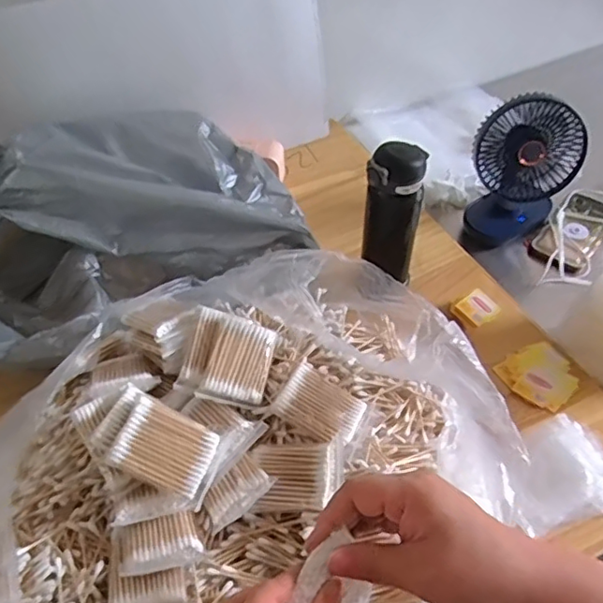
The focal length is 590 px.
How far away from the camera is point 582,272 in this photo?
2.900 ft

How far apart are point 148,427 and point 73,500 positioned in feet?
0.38

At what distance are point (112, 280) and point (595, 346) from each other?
0.59m

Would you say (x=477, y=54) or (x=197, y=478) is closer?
(x=197, y=478)

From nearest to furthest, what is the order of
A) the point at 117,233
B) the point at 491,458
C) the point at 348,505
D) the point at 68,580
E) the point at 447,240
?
the point at 348,505 → the point at 68,580 → the point at 491,458 → the point at 117,233 → the point at 447,240

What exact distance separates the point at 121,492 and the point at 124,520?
2.1cm

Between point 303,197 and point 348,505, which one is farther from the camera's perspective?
point 303,197

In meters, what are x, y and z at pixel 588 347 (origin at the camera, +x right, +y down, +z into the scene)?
(0.346, 0.056, 0.711)

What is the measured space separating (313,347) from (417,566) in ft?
0.91

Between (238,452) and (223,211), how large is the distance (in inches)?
12.99

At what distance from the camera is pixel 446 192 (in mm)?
950

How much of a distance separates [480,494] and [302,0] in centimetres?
72.2

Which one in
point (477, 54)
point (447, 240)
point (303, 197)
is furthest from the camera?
point (477, 54)

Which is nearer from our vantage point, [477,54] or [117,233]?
[117,233]

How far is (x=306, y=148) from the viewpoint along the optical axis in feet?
3.23

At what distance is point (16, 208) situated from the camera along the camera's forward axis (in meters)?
0.69

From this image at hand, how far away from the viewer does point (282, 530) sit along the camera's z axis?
486 millimetres

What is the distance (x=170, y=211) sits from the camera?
28.07 inches

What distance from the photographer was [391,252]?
71.9 cm

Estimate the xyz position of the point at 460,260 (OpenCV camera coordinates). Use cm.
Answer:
(22.3, -5.7, 82.7)

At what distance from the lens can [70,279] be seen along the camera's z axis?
28.41 inches

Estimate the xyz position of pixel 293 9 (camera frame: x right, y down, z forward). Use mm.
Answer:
(-12, -425, 858)

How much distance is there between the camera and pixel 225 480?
48.5 cm
